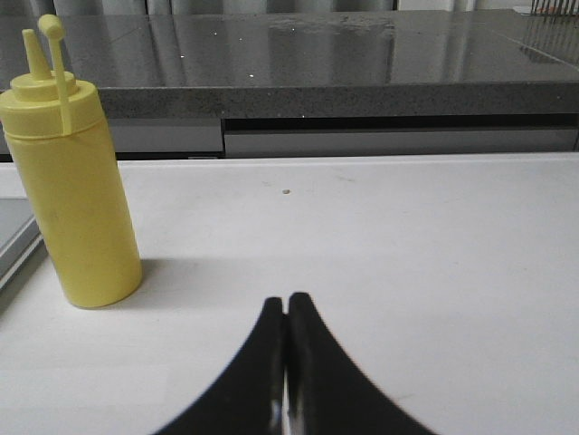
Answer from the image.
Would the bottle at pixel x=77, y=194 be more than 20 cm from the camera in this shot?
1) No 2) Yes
2)
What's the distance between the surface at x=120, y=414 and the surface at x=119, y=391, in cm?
1.6 cm.
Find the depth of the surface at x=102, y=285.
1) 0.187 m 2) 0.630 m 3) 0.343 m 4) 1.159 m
3)
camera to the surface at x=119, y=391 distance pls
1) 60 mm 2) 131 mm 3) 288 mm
3)
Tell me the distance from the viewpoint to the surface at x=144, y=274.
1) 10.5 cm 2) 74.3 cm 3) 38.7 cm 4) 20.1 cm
3)
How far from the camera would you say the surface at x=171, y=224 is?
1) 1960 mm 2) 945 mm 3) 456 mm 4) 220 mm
3)
